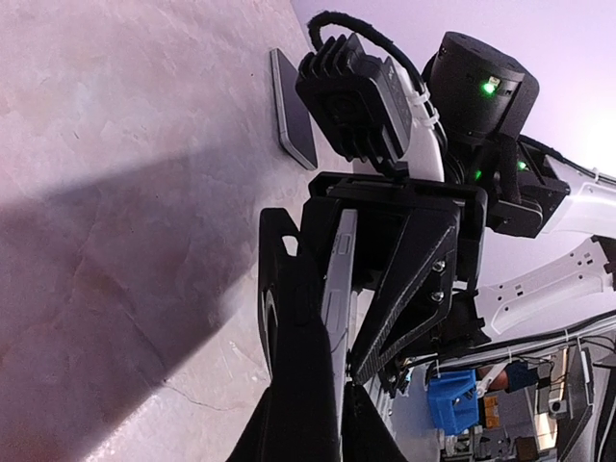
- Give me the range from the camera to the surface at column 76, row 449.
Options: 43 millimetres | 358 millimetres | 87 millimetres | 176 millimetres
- 87 millimetres
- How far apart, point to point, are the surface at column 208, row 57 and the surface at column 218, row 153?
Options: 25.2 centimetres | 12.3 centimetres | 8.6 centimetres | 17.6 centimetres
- 8.6 centimetres
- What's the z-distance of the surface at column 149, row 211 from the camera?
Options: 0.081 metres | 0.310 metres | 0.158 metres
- 0.158 metres
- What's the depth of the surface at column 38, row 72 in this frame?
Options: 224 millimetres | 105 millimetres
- 105 millimetres
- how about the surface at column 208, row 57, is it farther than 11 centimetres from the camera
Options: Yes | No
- Yes
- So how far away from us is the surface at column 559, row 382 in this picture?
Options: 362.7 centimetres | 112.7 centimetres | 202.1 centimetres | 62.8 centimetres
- 62.8 centimetres
